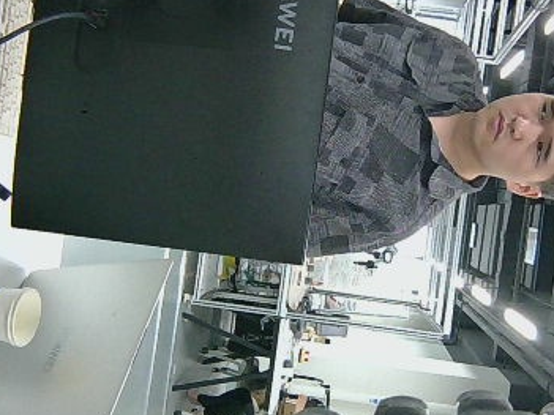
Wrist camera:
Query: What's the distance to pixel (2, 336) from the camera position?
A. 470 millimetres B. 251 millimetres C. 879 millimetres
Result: C.
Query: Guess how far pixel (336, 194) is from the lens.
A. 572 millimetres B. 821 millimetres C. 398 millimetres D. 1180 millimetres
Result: D.
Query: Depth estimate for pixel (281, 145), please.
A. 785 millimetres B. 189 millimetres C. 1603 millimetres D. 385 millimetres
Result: A.
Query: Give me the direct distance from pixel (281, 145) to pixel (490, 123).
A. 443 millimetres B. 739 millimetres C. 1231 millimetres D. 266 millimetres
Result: A.
